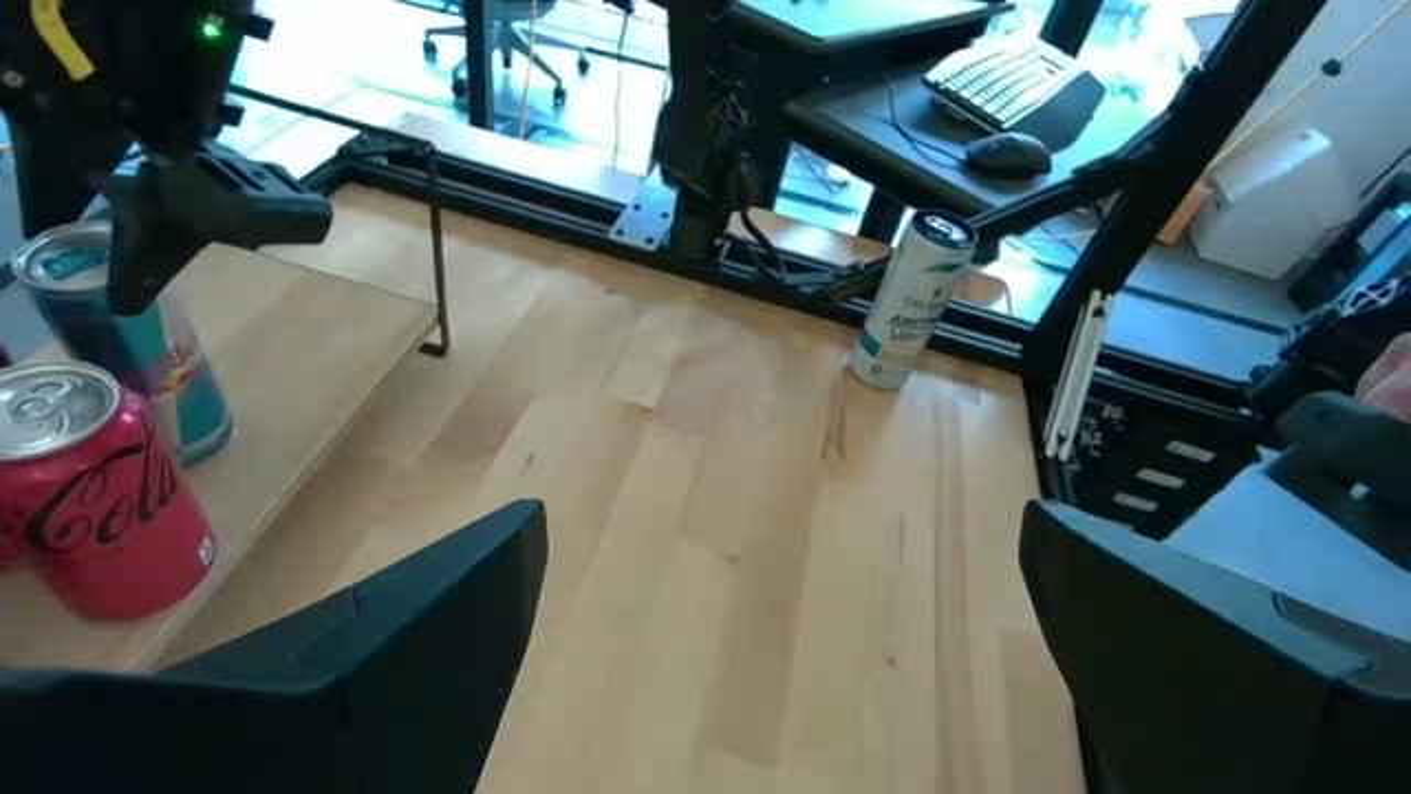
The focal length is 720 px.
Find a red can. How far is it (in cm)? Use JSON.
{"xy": [104, 526], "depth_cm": 29.7}
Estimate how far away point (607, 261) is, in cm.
71.3
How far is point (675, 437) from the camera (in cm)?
56.1
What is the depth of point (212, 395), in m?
0.40
